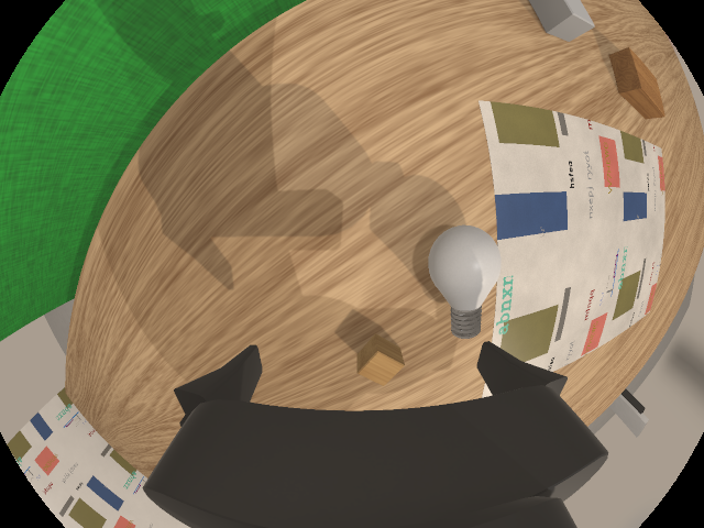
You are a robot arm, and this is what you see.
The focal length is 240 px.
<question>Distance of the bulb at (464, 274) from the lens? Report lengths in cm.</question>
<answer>The depth is 9.2 centimeters.</answer>
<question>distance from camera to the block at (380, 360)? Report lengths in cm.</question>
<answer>The depth is 12.1 centimeters.</answer>
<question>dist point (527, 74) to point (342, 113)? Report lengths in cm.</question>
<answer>They're about 12.7 centimeters apart.</answer>
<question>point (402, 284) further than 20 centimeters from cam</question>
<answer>No.</answer>
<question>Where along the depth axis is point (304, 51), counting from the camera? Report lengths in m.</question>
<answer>Roughly 0.096 meters from the viewpoint.</answer>
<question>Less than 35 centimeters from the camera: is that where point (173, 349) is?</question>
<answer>Yes.</answer>
